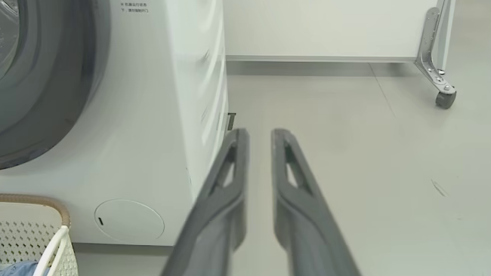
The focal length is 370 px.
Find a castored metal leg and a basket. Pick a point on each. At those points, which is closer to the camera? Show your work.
Castored metal leg: pixel (424, 56), depth ~ 104.5 cm
Basket: pixel (19, 224), depth ~ 54.8 cm
Comparison: 54.8 < 104.5
Closer: basket
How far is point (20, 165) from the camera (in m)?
0.46
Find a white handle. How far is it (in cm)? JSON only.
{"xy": [59, 240], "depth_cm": 45.4}
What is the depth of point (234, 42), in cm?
105.0
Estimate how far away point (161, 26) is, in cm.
39.2
